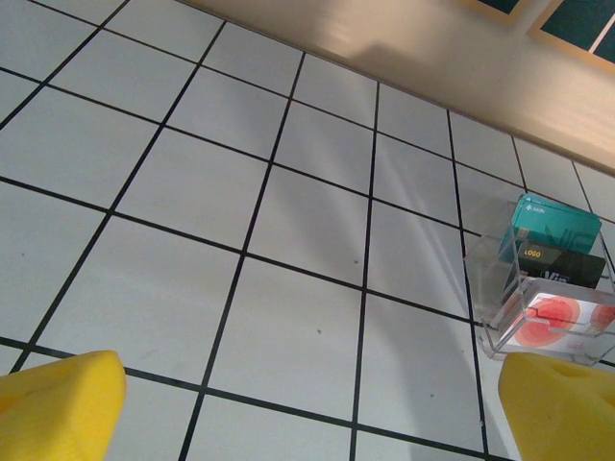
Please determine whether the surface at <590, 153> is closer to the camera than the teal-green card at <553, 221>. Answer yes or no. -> no
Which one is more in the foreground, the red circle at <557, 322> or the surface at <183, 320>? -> the surface at <183, 320>
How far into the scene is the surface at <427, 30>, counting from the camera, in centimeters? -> 45.8 centimeters
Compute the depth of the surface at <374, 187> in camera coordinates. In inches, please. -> 14.6 inches
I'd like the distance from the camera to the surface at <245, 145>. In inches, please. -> 13.7 inches
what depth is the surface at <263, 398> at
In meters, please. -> 0.236 meters
